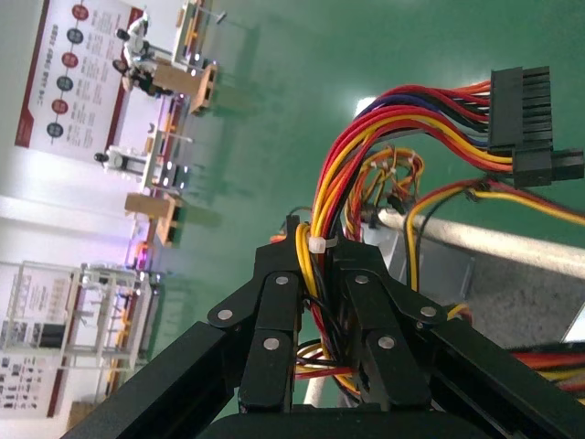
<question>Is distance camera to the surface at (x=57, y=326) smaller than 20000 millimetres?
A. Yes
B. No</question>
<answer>A.</answer>
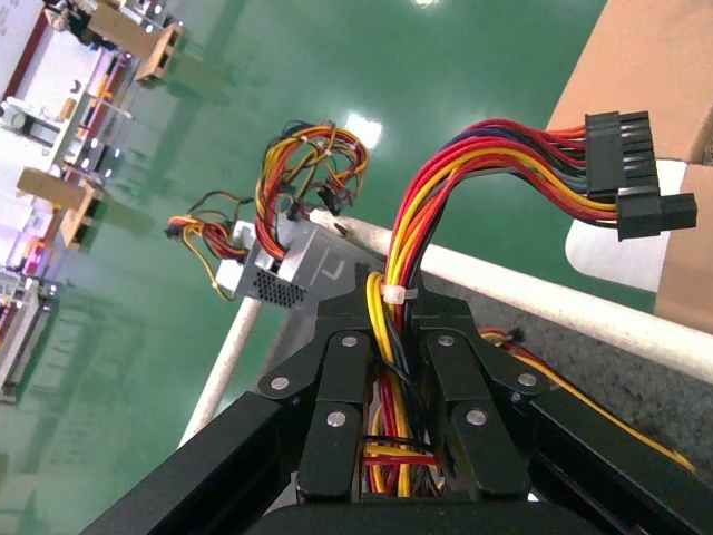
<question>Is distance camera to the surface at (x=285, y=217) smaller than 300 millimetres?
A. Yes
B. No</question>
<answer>B.</answer>
